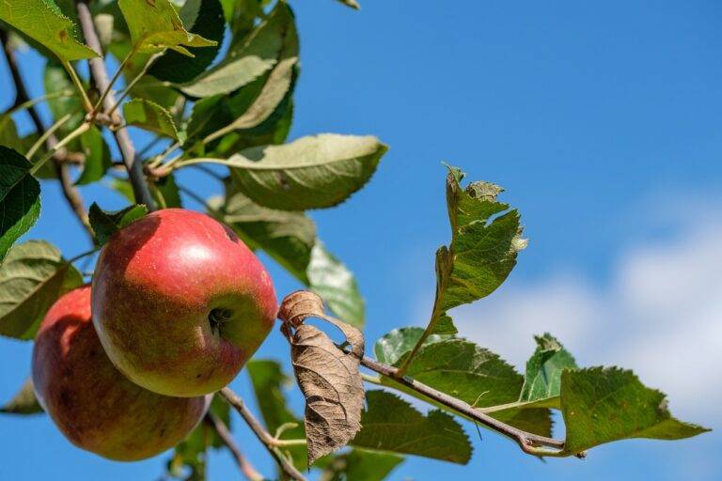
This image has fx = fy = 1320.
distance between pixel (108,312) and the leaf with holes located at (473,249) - 150 mm
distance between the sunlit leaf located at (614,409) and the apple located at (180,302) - 176 mm
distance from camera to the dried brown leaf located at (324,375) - 511 mm
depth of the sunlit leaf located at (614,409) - 481 mm
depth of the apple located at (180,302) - 532 mm
